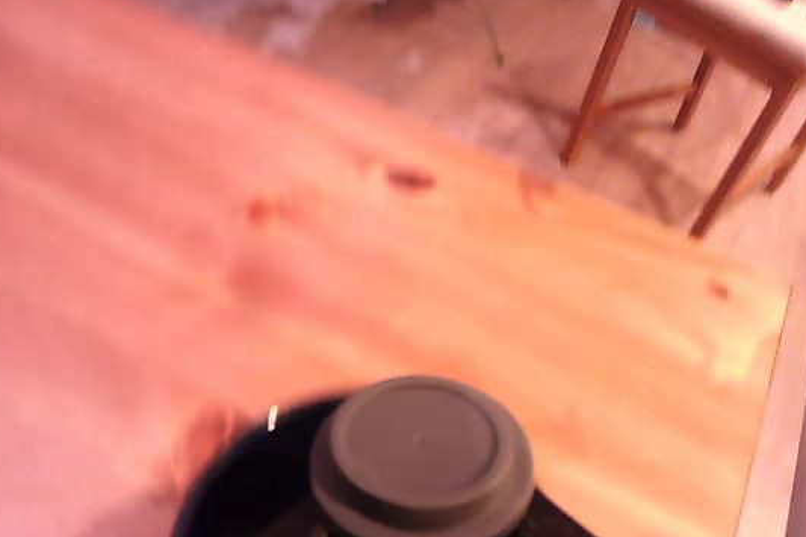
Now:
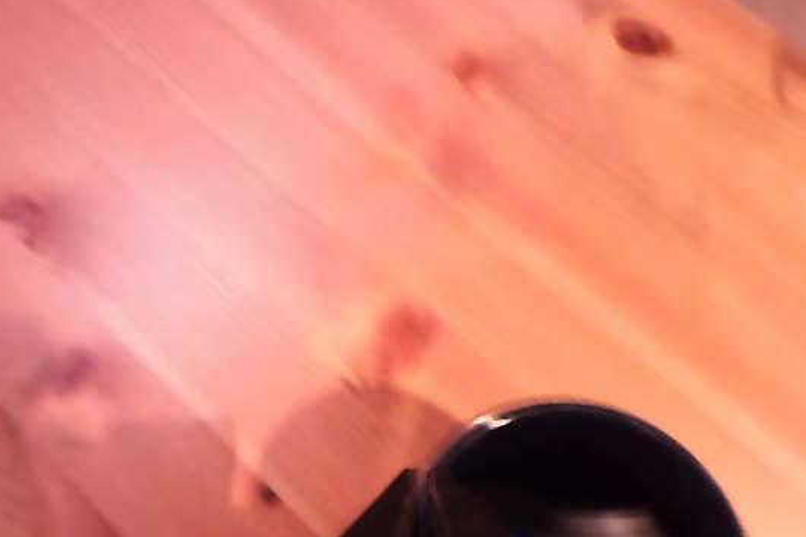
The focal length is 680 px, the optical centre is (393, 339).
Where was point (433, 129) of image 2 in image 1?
[229, 259]
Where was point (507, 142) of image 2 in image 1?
[301, 263]
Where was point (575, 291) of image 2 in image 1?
[380, 376]
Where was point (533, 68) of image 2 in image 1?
[318, 206]
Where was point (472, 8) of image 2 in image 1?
[258, 166]
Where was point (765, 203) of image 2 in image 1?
[535, 286]
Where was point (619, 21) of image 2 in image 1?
[388, 168]
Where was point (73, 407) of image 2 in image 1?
out of view
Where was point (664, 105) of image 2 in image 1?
[436, 223]
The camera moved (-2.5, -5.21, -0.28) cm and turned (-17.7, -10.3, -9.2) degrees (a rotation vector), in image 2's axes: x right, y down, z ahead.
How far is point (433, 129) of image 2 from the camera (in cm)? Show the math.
Match in image 1: (229, 259)
Lens distortion: small
With the camera's turn undone = (229, 259) rotated by (17.7, 10.3, 9.2) degrees = (379, 18)
Shift in y = 18 − 129 = -111 px
Pixels from centre = 18 − 339 = -321 px
Depth = (focal length × move down − pixels from centre × move ahead) ÷ shift = (680 × (-5.21) − (-321) × (-0.28)) ÷ (-111) = (-3542.8 − 89.88) ÷ (-111) = -3632.68 ÷ (-111) = 32.7 cm
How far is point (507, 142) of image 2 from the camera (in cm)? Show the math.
Match in image 1: (301, 263)
Lens distortion: small
With the camera's turn undone = (301, 263) rotated by (17.7, 10.3, 9.2) degrees = (454, 32)
Shift in y = 32 − 142 = -110 px
Pixels from centre = 32 − 339 = -307 px
Depth = (focal length × move down − pixels from centre × move ahead) ÷ shift = (680 × (-5.21) − (-307) × (-0.28)) ÷ (-110) = (-3542.8 − 85.96) ÷ (-110) = -3628.76 ÷ (-110) = 33.0 cm
